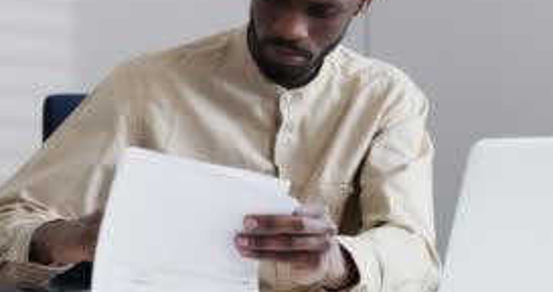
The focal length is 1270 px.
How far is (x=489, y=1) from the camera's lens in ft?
8.82

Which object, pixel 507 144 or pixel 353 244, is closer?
pixel 507 144

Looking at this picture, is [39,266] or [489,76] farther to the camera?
[489,76]

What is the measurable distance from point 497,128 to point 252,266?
5.01 ft

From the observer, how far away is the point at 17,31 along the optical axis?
281 centimetres

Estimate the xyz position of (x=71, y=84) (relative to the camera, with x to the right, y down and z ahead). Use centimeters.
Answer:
(-47, -14, 290)

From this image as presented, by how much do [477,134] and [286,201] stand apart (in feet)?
5.22

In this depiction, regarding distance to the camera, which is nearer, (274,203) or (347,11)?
(274,203)

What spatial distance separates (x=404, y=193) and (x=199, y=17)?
4.90ft

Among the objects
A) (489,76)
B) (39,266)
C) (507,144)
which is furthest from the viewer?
(489,76)

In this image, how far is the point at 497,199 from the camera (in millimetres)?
1160

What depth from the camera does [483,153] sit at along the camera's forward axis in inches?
44.7

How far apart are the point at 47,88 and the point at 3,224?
4.51 ft

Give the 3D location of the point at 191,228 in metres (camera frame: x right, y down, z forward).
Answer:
(-0.08, 0.08, 1.18)

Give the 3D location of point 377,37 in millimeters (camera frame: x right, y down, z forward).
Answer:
(245, -263, 3078)

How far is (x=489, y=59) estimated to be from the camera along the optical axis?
269 cm

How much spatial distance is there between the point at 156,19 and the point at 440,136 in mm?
723

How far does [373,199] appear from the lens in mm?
1663

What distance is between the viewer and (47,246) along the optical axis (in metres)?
1.44

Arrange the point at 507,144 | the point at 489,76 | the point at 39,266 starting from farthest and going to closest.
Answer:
the point at 489,76, the point at 39,266, the point at 507,144

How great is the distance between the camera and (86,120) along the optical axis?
1678 mm

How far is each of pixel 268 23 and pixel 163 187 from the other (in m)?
0.47

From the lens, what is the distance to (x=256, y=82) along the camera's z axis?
66.7 inches
